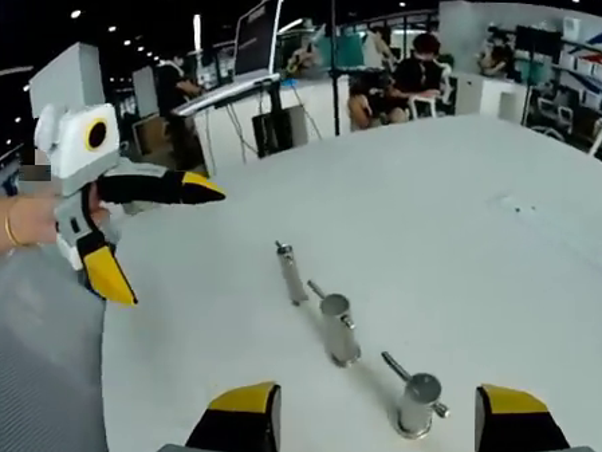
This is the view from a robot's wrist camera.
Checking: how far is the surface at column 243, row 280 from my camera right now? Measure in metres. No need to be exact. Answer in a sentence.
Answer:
The picture puts the surface at column 243, row 280 at a depth of 0.32 m.
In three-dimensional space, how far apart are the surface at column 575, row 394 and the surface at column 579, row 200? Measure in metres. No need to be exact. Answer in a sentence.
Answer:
As the crow flies, the surface at column 575, row 394 to the surface at column 579, row 200 is 0.40 m.
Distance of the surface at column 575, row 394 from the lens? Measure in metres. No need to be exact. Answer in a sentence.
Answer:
The surface at column 575, row 394 appears at a camera distance of 0.11 m.
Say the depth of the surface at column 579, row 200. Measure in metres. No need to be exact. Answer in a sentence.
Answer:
The distance between the lens and the surface at column 579, row 200 is 0.33 m.
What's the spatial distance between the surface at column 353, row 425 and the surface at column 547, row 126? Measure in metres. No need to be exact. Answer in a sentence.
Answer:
Taking depth into account, the surface at column 353, row 425 and the surface at column 547, row 126 are 4.61 m apart.
